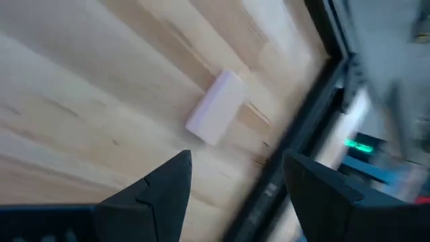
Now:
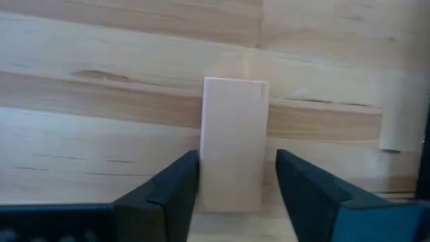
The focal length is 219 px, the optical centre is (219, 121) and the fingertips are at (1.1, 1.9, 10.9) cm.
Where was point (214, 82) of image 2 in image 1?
[234, 76]
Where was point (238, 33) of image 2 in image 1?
[246, 56]
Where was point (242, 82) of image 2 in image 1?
[241, 82]
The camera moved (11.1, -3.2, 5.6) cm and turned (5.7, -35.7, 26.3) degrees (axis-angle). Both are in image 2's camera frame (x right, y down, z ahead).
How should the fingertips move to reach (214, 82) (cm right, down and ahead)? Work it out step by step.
Same point in image 1: (234, 76)
Lens distortion: small
Without the rotation = (234, 76) rotated by (-5.7, 35.7, -26.3) degrees = (367, 51)
Parallax in x = 367 − 214 = 153 px
Pixels from centre = 367 − 219 = 148 px
Depth = (focal length × move right − pixels from centre × move ahead) / parallax = (219 × 11.1 − 148 × 5.6) / 153 = (2430.9 − 828.8) / 153 = 1602.1 / 153 = 10.5 cm
Right of the camera = (x − centre x) × depth / focal length = (214 − 219) × 10.5 / 219 = -0.2 cm
Down from the camera = (y − centre y) × depth / focal length = (82 − 121) × 10.5 / 219 = -1.9 cm
From the fingertips = (right, down, depth) − fingertips = (-0.2, -1.9, 10.5) − (1.1, 1.9, 10.9) = (-1.3, -3.8, -0.4) cm
Would the fingertips close on that exact spot? no
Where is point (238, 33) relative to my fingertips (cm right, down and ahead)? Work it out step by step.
Same point in image 1: (246, 56)
Lens distortion: small
Without the rotation = (246, 56) rotated by (-5.7, 35.7, -26.3) degrees = (370, 22)
Parallax in x = 370 − 238 = 132 px
Pixels from centre = 370 − 219 = 151 px
Depth = (focal length × move right − pixels from centre × move ahead) / parallax = (219 × 11.1 − 151 × 5.6) / 132 = (2430.9 − 845.6) / 132 = 1585.3 / 132 = 12.0 cm
Right of the camera = (x − centre x) × depth / focal length = (238 − 219) × 12.0 / 219 = 1.0 cm
Down from the camera = (y − centre y) × depth / focal length = (33 − 121) × 12.0 / 219 = -4.8 cm
From the fingertips = (right, down, depth) − fingertips = (1.0, -4.8, 12.0) − (1.1, 1.9, 10.9) = (-0.1, -6.7, 1.1) cm
Would the fingertips close on that exact spot? no
